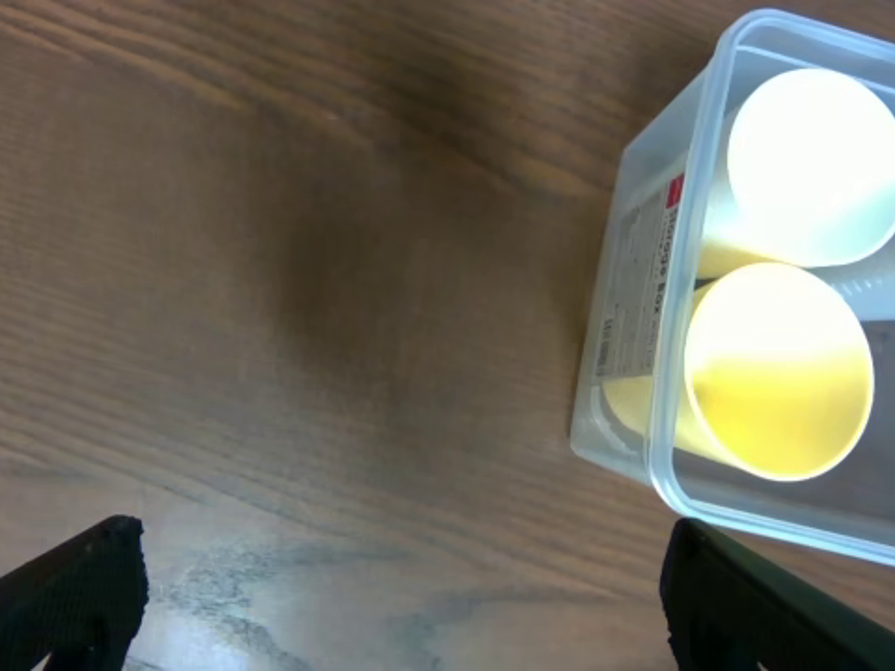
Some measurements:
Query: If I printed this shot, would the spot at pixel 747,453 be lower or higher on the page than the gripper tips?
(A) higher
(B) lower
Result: (A) higher
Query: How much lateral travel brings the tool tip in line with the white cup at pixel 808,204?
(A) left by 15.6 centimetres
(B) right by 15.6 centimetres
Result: (B) right by 15.6 centimetres
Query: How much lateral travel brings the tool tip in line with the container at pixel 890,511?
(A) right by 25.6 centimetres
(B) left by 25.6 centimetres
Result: (A) right by 25.6 centimetres
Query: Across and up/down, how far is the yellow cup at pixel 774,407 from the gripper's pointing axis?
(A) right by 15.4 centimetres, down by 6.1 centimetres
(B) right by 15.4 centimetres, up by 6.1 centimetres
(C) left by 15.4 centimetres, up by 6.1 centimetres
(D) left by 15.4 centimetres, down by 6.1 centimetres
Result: (A) right by 15.4 centimetres, down by 6.1 centimetres
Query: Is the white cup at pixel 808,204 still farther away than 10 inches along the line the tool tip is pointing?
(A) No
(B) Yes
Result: (A) No
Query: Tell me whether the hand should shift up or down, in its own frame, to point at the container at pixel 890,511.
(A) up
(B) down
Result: (B) down
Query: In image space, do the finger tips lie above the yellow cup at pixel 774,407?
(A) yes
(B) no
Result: (B) no
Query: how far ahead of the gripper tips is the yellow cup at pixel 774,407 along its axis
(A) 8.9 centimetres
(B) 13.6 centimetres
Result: (B) 13.6 centimetres
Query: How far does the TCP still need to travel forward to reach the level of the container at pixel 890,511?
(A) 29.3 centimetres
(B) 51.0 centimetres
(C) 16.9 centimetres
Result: (C) 16.9 centimetres
